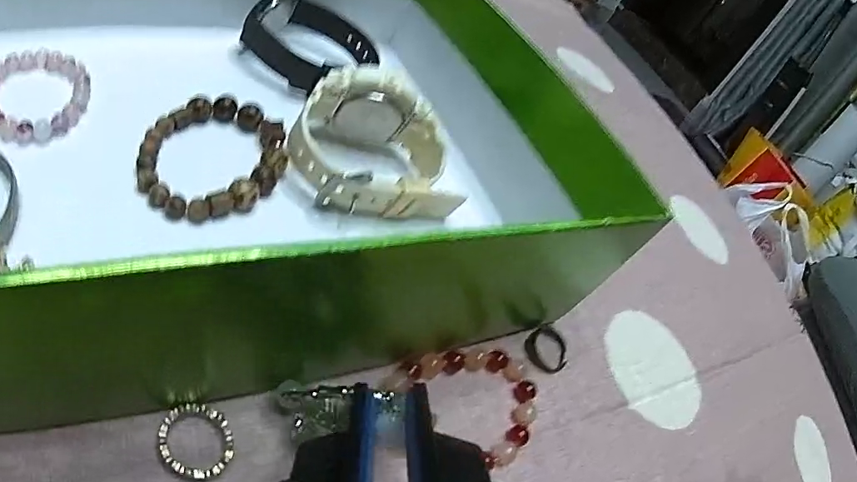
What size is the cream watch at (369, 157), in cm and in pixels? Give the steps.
True span ≈ 6.5 cm
Edge pixels: (338, 69), (391, 218)
Span in pixels = √((391 − 338)² + (218 − 69)²) = 158 px
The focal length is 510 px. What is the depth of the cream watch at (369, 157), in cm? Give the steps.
Distance = focal length × true span / span in pixels = 510 × 6.5 / 158 = 21.0 cm
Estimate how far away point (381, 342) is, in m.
0.146
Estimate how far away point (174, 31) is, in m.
0.231
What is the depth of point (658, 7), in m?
2.427
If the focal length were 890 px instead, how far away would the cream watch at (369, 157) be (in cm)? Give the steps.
Distance = focal length × true span / span in pixels = 890 × 6.5 / 158 = 36.6 cm
